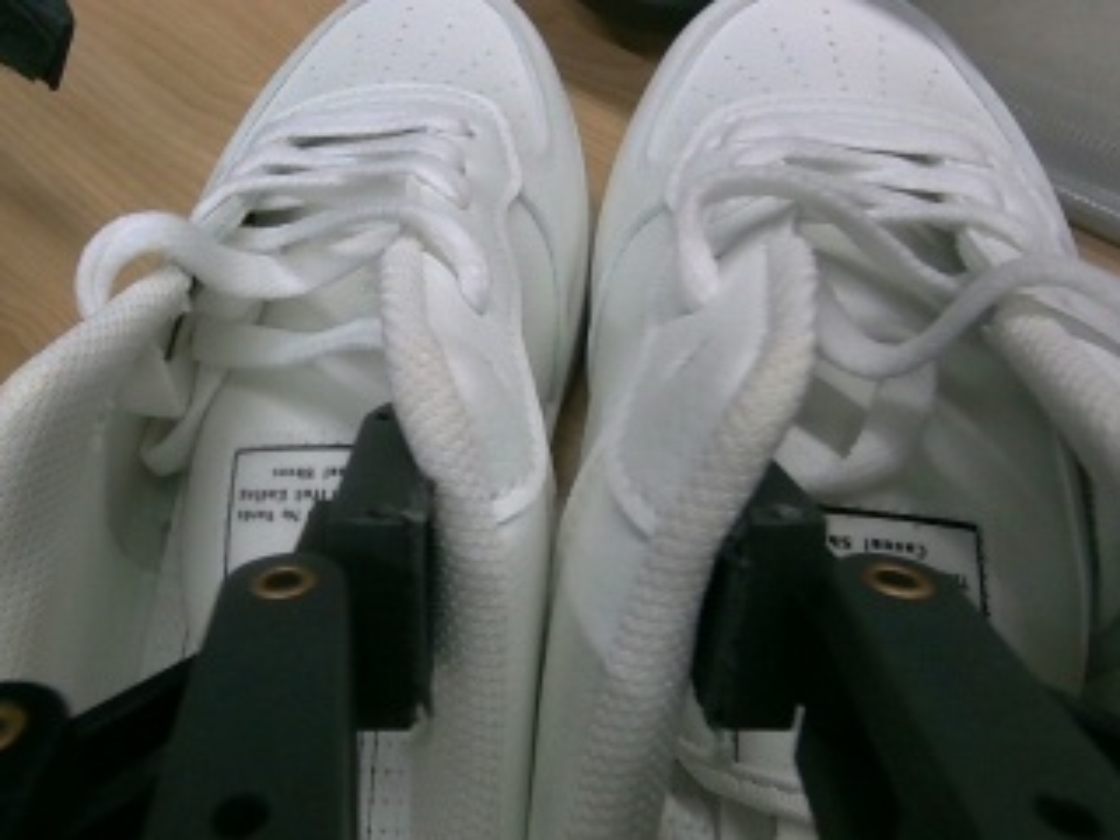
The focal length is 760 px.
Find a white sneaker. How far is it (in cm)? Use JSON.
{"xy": [397, 152], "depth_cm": 13.4}
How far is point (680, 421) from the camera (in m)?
0.08
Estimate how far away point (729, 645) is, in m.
0.08
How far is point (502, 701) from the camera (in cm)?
8.5
